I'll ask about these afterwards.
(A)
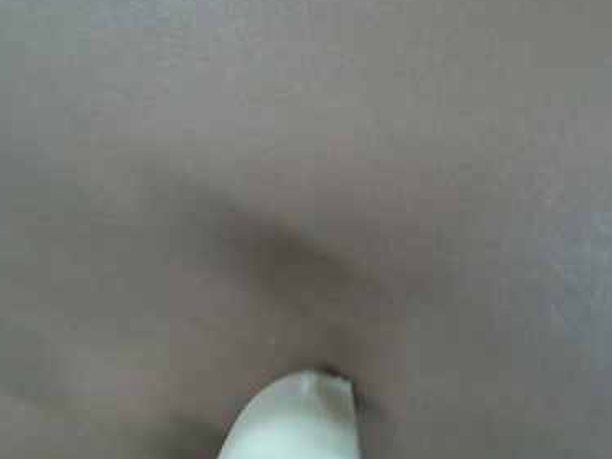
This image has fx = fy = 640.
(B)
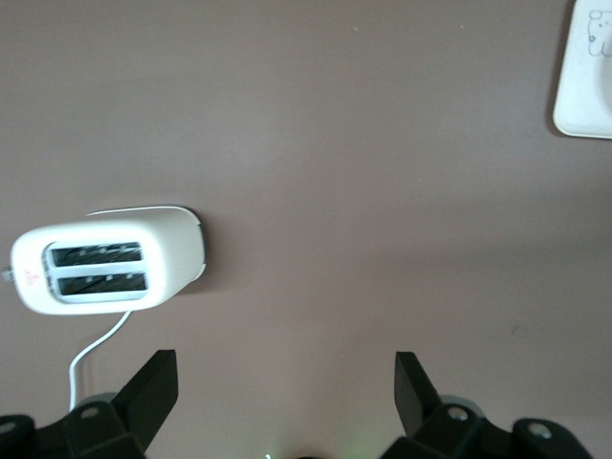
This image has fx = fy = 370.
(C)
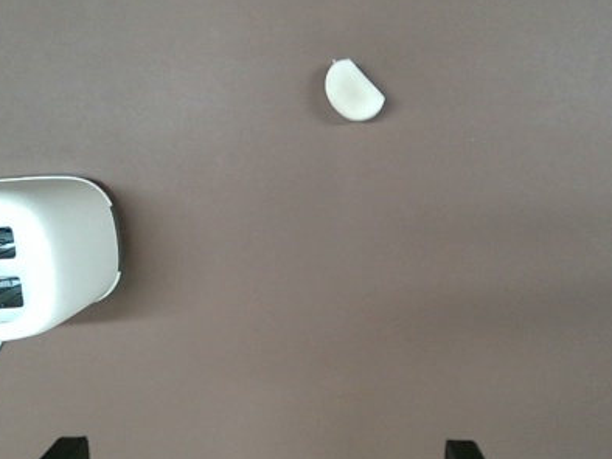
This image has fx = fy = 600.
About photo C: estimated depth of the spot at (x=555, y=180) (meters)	0.62
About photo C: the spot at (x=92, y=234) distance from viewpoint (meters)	0.57
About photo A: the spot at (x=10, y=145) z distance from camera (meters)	0.18
